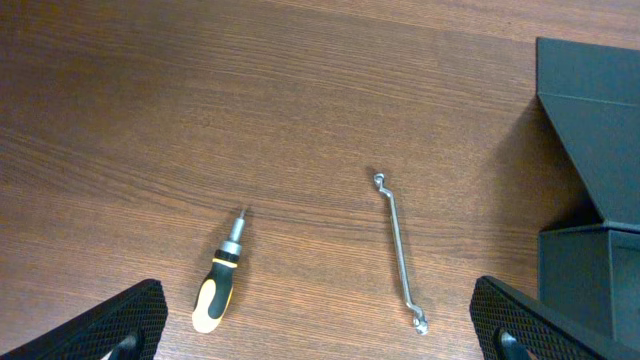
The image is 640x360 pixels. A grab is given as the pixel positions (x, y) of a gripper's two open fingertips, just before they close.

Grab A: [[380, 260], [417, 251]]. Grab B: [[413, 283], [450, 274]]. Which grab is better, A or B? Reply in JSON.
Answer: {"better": "A", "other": "misses"}

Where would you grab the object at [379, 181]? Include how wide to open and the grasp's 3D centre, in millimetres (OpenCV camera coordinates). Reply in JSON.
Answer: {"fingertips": [[384, 253], [410, 247]], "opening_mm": 28, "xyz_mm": [80, 72, 337]}

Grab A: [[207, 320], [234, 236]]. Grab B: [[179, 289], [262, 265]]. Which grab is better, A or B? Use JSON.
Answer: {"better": "B", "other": "too_narrow"}

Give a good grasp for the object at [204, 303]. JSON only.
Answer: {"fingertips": [[204, 262], [248, 273]]}

